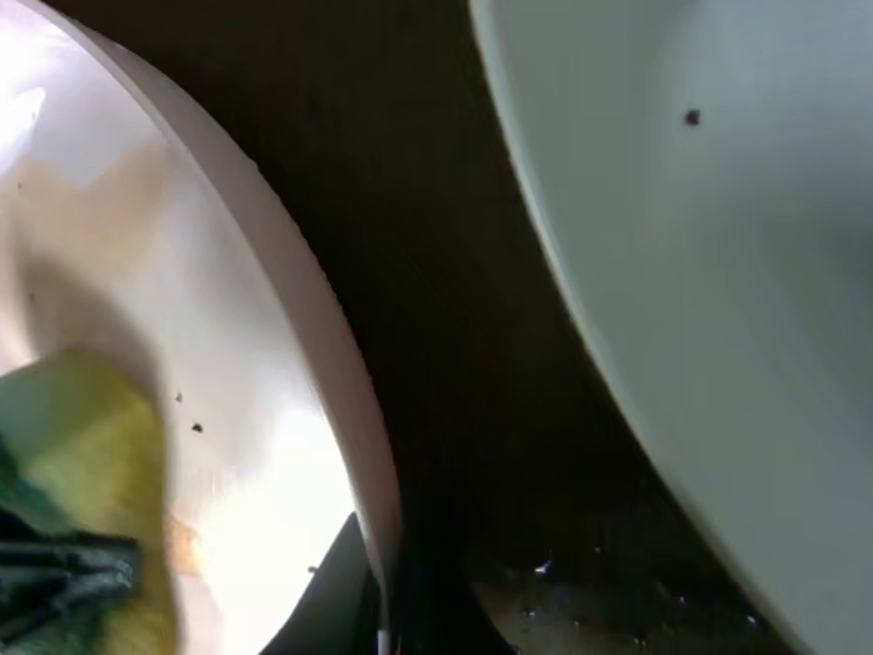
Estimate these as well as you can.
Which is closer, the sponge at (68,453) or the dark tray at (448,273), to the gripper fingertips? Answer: The dark tray.
